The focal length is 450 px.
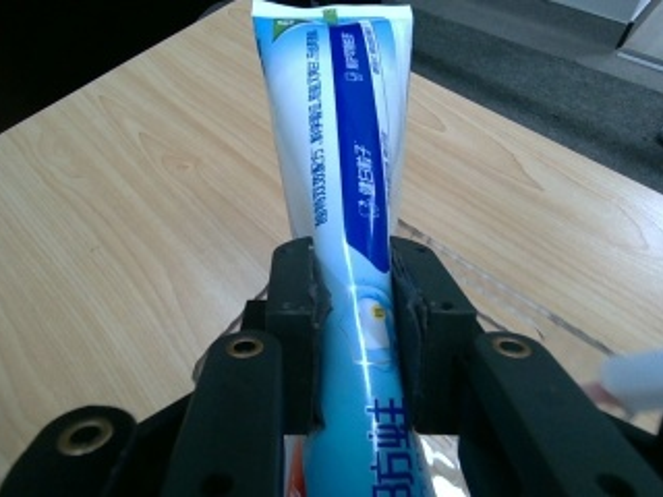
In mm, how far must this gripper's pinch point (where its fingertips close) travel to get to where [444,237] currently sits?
200

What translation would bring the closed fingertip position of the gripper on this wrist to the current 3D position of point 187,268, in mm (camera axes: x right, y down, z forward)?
(-100, 7, 185)

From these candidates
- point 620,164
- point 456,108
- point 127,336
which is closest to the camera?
point 127,336

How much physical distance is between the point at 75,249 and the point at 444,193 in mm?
264

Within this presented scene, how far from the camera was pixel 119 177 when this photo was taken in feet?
1.146

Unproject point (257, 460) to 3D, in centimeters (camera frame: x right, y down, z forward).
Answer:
(-0.8, 2.4, 4.9)

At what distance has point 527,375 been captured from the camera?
0.214 feet

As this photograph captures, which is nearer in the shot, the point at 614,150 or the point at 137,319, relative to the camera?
the point at 137,319

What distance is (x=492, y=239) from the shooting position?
11.68 inches

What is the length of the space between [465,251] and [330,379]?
22.7 centimetres

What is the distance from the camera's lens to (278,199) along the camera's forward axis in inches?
12.80

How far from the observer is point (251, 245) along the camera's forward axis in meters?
0.304

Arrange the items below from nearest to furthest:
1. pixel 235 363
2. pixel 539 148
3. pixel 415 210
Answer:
1. pixel 235 363
2. pixel 415 210
3. pixel 539 148

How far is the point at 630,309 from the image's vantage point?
265 mm

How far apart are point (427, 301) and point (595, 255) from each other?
25.4 cm

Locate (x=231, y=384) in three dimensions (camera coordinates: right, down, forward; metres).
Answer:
(-0.014, 0.019, 0.062)

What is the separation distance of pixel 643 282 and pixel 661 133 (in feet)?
3.610

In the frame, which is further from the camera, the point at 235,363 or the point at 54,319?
the point at 54,319

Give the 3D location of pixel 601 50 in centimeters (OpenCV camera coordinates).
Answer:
(79.2, -58.1, 135.1)

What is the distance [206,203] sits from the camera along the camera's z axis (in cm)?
32.7

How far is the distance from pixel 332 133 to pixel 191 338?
0.207m

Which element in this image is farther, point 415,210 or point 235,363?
point 415,210

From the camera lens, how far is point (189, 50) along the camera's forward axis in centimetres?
43.6

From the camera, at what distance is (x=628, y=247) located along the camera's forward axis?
0.943 ft

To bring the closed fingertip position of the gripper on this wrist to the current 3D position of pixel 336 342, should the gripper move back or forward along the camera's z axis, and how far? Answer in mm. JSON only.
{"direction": "back", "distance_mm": 27}

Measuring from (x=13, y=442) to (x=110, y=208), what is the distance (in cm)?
16.6

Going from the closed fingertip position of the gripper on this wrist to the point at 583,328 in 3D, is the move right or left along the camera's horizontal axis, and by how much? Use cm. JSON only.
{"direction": "right", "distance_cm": 13.9}
